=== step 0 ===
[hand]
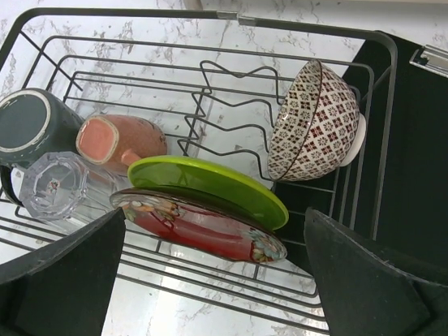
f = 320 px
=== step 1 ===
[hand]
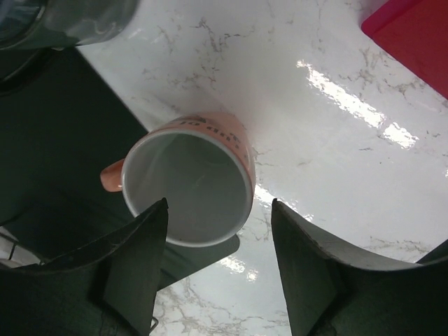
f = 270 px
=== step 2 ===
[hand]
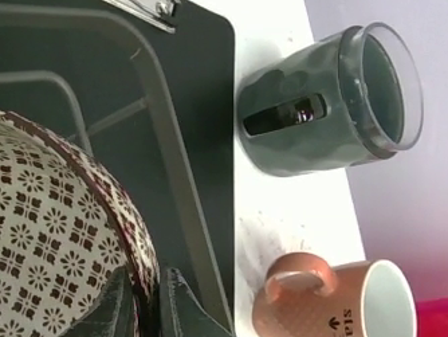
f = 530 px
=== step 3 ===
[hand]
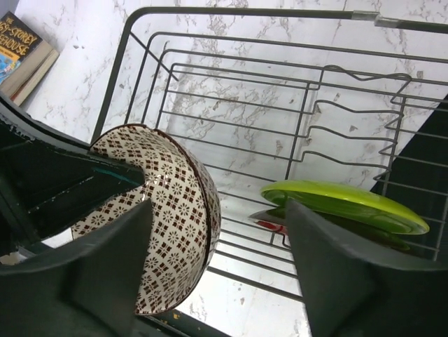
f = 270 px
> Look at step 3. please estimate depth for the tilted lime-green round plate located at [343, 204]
Estimated at 20.5 centimetres.
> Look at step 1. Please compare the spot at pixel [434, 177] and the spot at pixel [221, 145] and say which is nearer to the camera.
The spot at pixel [221, 145], it seems.
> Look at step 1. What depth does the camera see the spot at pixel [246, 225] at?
About 24.8 centimetres from the camera.
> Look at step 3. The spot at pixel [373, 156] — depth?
The camera is 33.3 centimetres from the spot at pixel [373, 156].
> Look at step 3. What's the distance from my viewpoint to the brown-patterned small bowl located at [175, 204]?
Depth: 20.2 centimetres.
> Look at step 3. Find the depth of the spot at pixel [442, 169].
Estimated at 31.1 centimetres.
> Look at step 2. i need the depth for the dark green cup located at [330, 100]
Its depth is about 33.4 centimetres.
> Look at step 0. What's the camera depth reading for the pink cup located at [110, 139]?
Roughly 29.2 centimetres from the viewpoint.
